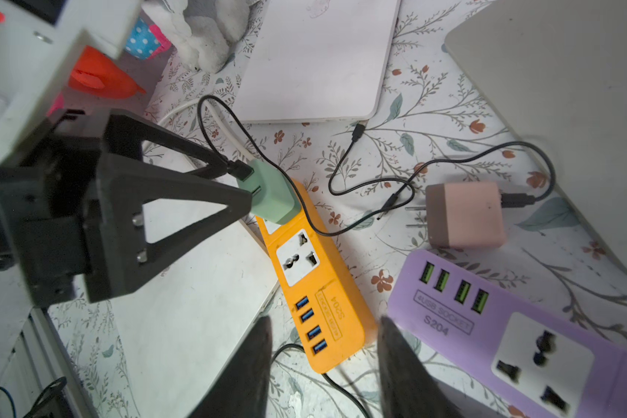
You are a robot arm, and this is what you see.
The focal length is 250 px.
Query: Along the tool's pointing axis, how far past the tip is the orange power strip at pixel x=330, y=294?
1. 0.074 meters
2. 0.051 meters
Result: 1
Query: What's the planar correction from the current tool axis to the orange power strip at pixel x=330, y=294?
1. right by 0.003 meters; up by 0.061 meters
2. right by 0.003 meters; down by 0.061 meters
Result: 2
